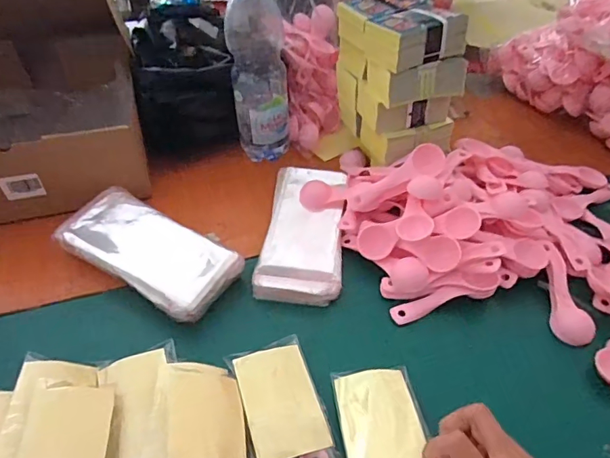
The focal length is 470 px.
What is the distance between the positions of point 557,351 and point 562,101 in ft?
1.378

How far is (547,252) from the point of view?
1.606 feet

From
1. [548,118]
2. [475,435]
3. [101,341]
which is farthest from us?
[548,118]

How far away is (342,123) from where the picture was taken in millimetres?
659

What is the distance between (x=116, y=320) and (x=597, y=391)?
0.446 metres

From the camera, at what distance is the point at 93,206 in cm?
50.6

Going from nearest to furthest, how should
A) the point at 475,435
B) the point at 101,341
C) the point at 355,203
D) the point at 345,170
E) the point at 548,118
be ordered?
the point at 475,435
the point at 101,341
the point at 355,203
the point at 345,170
the point at 548,118

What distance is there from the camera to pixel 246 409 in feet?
1.247

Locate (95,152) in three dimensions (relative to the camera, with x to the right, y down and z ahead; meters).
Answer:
(-0.235, -0.085, 0.525)

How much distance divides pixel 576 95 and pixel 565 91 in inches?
0.64

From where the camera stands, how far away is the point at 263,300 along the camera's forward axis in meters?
0.480

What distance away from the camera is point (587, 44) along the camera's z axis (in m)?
0.605

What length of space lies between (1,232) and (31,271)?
0.076m

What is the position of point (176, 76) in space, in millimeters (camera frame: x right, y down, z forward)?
(-160, -189, 582)

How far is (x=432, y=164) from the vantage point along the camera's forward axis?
0.498 metres

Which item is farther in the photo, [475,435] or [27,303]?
[27,303]

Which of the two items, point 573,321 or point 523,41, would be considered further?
point 523,41

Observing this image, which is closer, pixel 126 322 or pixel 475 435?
pixel 475 435

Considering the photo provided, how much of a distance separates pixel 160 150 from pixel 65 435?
0.359 meters

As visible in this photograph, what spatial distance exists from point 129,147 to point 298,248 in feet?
0.737

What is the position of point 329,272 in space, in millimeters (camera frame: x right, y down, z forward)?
(25, 45, 479)

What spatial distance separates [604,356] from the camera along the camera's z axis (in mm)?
415

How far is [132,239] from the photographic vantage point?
0.482 meters
